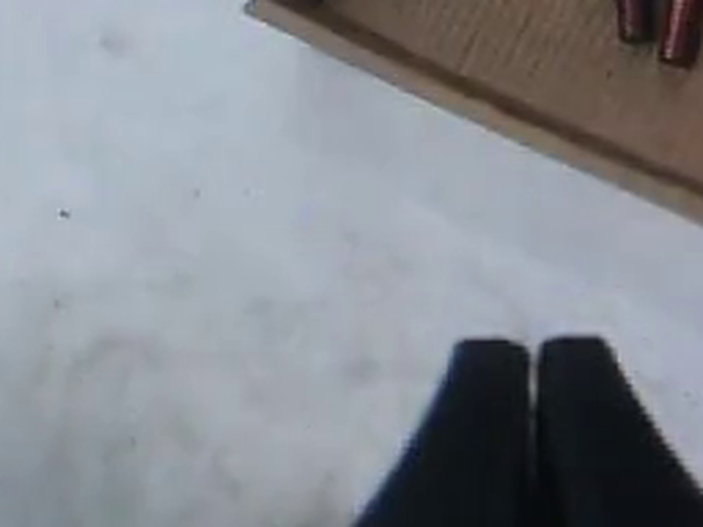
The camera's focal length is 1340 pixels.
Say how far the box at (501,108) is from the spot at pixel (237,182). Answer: Around 9.4 centimetres, point to point.
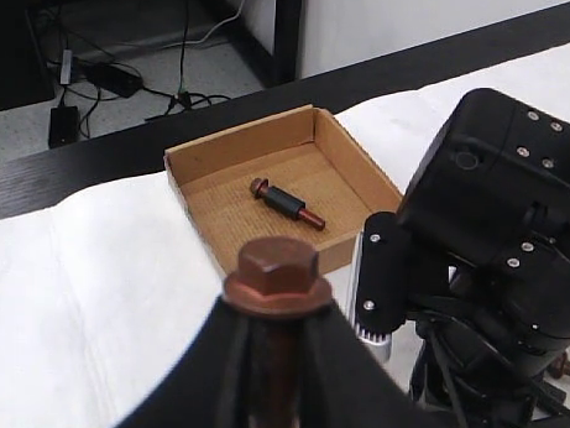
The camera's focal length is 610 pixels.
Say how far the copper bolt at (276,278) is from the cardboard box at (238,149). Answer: Around 46.4 centimetres, point to point.
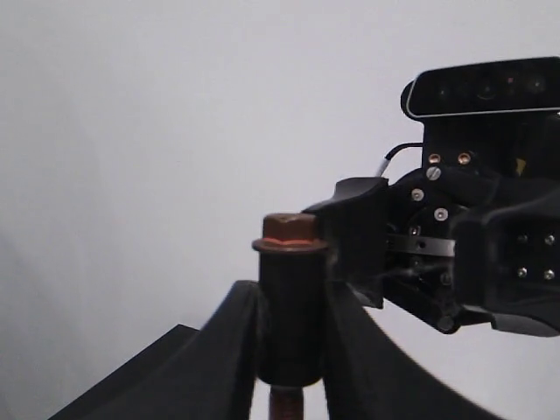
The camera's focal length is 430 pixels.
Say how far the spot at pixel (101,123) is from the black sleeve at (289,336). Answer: Around 77.0 centimetres, point to point.
